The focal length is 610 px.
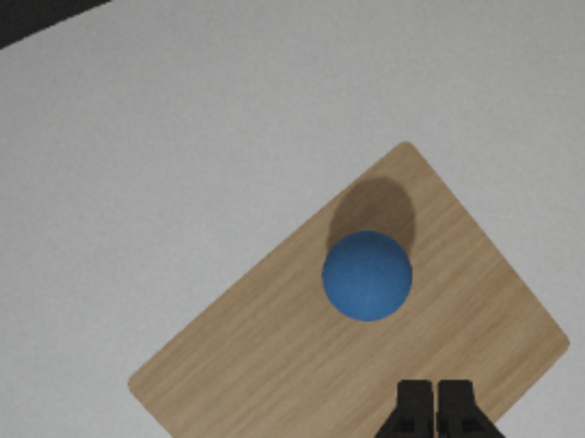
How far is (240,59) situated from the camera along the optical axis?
0.486m

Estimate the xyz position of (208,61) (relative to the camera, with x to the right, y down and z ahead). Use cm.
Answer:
(-7.1, -12.6, 48.4)

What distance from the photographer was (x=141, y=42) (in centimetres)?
48.2

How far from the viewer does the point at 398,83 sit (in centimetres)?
49.4

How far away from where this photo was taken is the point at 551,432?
482mm

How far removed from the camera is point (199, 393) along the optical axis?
465 millimetres

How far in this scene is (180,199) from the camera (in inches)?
18.70

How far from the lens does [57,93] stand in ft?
1.554

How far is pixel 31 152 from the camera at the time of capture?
469mm
